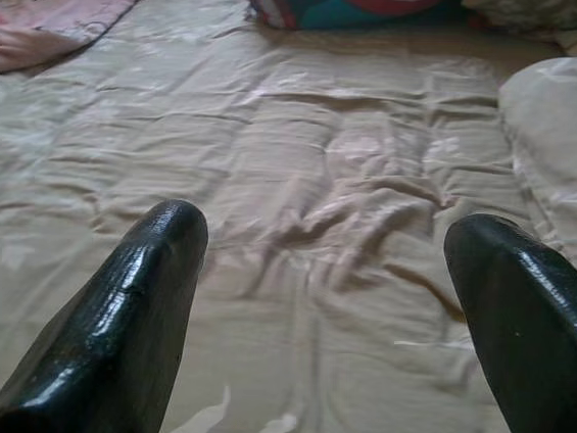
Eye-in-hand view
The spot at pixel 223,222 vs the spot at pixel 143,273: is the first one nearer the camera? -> No.
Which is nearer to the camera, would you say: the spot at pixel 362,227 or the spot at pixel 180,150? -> The spot at pixel 362,227.
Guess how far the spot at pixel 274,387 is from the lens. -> ~343 millimetres.
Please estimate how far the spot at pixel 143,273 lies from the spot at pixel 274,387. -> ~304 millimetres.
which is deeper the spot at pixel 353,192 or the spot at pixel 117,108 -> The spot at pixel 117,108.
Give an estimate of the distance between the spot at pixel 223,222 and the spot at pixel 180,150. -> ~171 millimetres.
